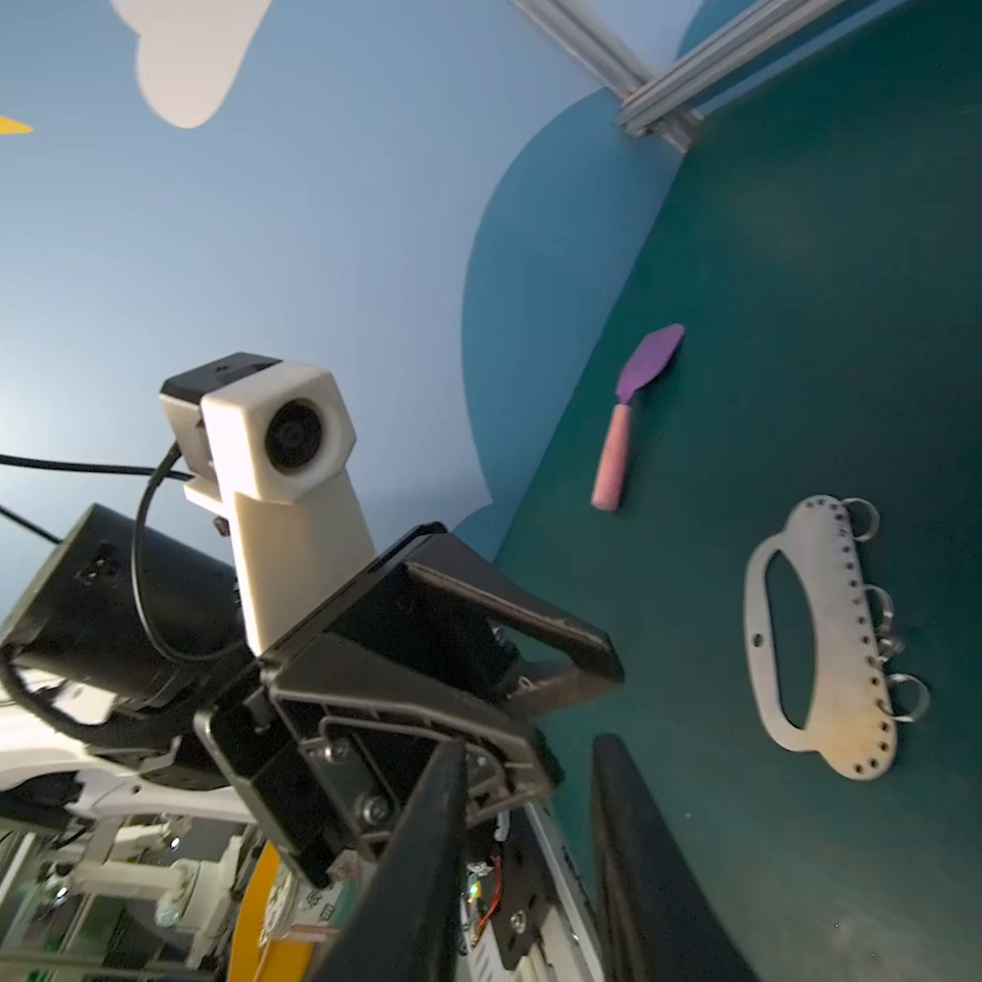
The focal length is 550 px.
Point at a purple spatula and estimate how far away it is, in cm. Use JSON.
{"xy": [651, 356], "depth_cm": 58.5}
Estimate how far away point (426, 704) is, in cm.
14.0
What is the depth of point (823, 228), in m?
0.456
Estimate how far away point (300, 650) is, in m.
0.155
